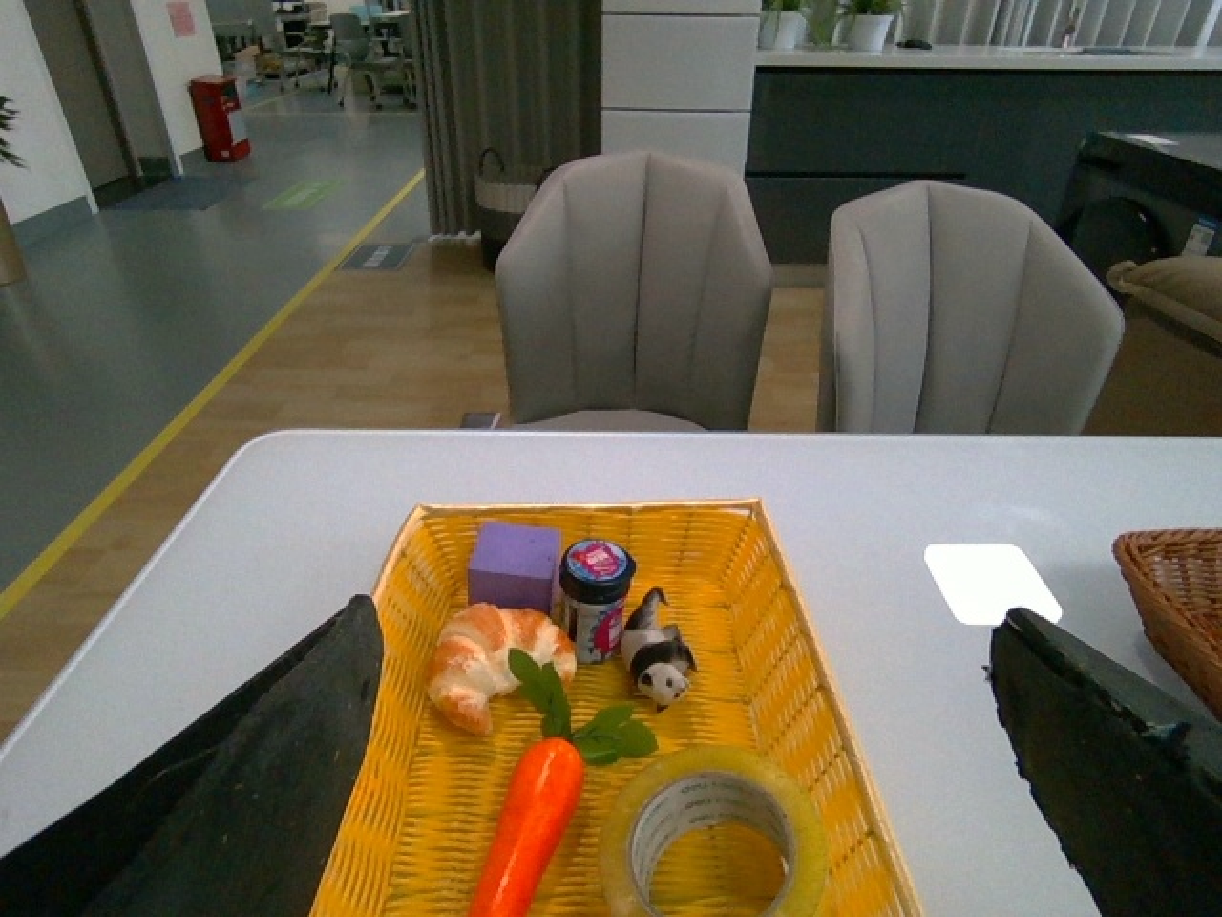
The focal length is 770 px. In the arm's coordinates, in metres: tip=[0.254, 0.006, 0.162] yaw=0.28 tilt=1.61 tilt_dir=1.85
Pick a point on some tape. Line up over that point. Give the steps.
Tape: pixel (715, 837)
Spot straight below the gripper: below the picture
Offset right in the picture ~ 0.059 m
Offset up in the picture ~ 0.202 m
Picture right, in the arm's axes = (cos(yaw), sin(yaw)) = (cos(0.28), sin(0.28)) = (0.961, 0.276)
Picture up, in the arm's axes = (-sin(yaw), cos(yaw)) = (-0.276, 0.961)
Move = offset right * picture right + offset up * picture up = 0.059 * (0.961, 0.276) + 0.202 * (-0.276, 0.961) = (0.001, 0.210) m
Target = tip + move = (0.254, 0.006) + (0.001, 0.210) = (0.255, 0.216) m
Length of the move = sqrt(0.001**2 + 0.210**2) = 0.210 m
Lined up before the move (within 0.02 m)? 0.210 >= 0.02, so no
